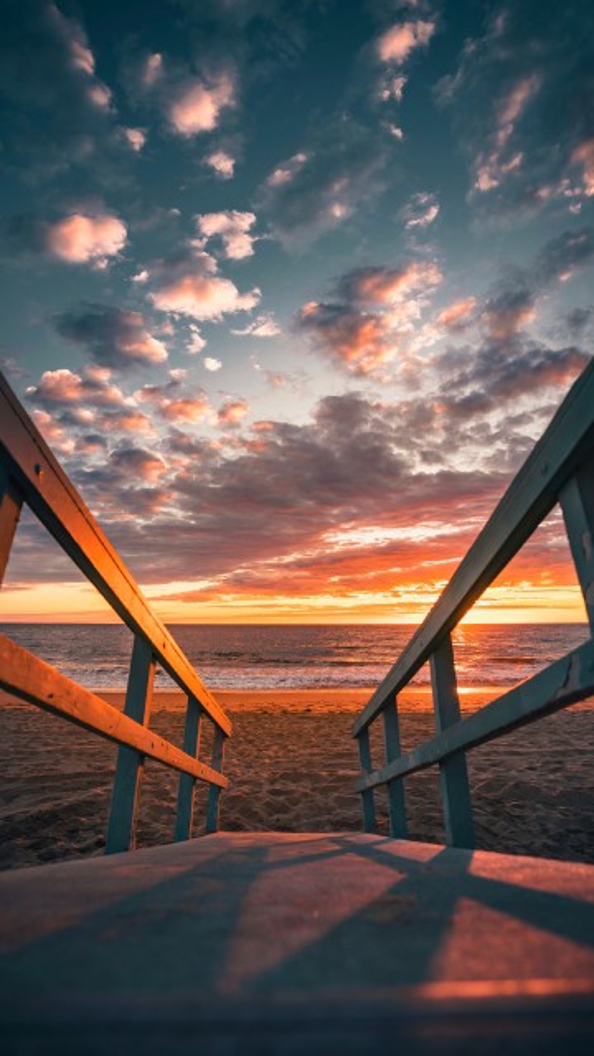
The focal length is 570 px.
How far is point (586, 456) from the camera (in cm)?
140.4
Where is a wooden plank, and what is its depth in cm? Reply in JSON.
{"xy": [129, 754], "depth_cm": 241.8}
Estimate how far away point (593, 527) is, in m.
1.408
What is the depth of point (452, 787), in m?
2.236
